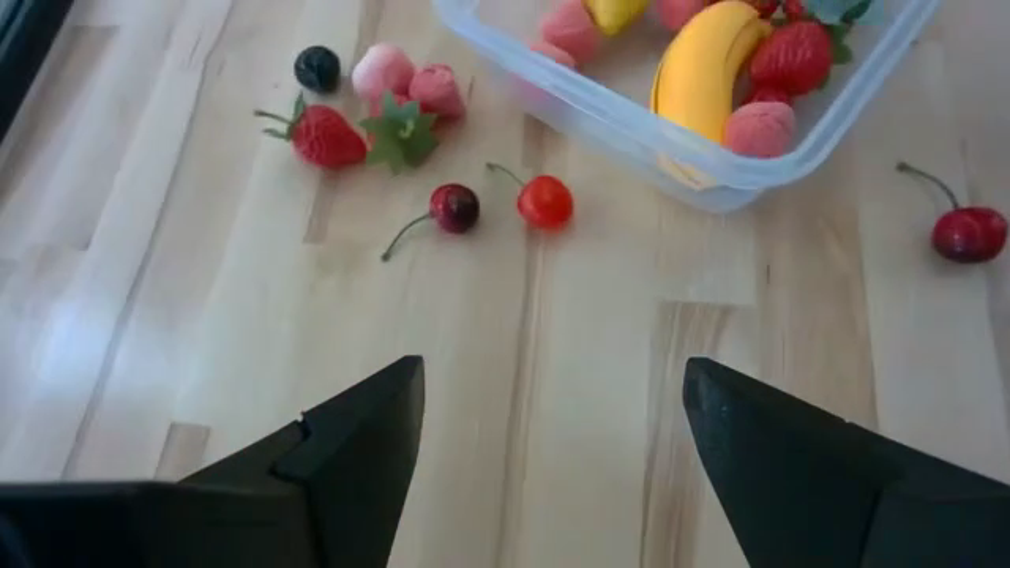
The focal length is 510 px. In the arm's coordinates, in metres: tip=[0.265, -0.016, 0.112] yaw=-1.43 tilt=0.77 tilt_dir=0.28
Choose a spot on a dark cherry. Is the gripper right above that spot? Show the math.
Dark cherry: at (969, 229)
Spot straight below the gripper: (569, 440)
Gap right in the picture: about 0.160 m
Gap up in the picture: about 0.075 m
Picture right, in the arm's axes = (cos(yaw), sin(yaw)) = (cos(-1.43), sin(-1.43)) = (0.140, -0.990)
Picture up, in the arm's axes = (-sin(yaw), cos(yaw)) = (0.990, 0.140)
Move = gap right * picture right + gap up * picture up = 0.160 * (0.140, -0.990) + 0.075 * (0.990, 0.140) = (0.097, -0.148) m
Target = tip + move = (0.265, -0.016) + (0.097, -0.148) = (0.362, -0.164) m
Distance to move = sqrt(0.097^2 + (-0.148)^2) = 0.177 m
Lined up (within 0.02 m)? 0.177 >= 0.02, so no
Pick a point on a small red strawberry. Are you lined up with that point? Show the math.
Small red strawberry: at (321, 134)
Spot straight below the gripper: (569, 440)
Gap right in the picture: about -0.117 m
Gap up in the picture: about 0.146 m
Picture right, in the arm's axes = (cos(yaw), sin(yaw)) = (cos(-1.43), sin(-1.43)) = (0.140, -0.990)
Picture up, in the arm's axes = (-sin(yaw), cos(yaw)) = (0.990, 0.140)
Move = gap right * picture right + gap up * picture up = -0.117 * (0.140, -0.990) + 0.146 * (0.990, 0.140) = (0.128, 0.136) m
Target = tip + move = (0.265, -0.016) + (0.128, 0.136) = (0.393, 0.120) m
Distance to move = sqrt(0.128^2 + 0.136^2) = 0.187 m
Lined up (within 0.02 m)? 0.187 >= 0.02, so no
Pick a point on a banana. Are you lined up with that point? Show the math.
Banana: at (723, 32)
Spot straight below the gripper: (569, 440)
Gap right in the picture: about 0.076 m
Gap up in the picture: about 0.169 m
Picture right, in the arm's axes = (cos(yaw), sin(yaw)) = (cos(-1.43), sin(-1.43)) = (0.140, -0.990)
Picture up, in the arm's axes = (-sin(yaw), cos(yaw)) = (0.990, 0.140)
Move = gap right * picture right + gap up * picture up = 0.076 * (0.140, -0.990) + 0.169 * (0.990, 0.140) = (0.178, -0.052) m
Target = tip + move = (0.265, -0.016) + (0.178, -0.052) = (0.443, -0.068) m
Distance to move = sqrt(0.178^2 + (-0.052)^2) = 0.185 m
Lined up (within 0.02 m)? 0.185 >= 0.02, so no
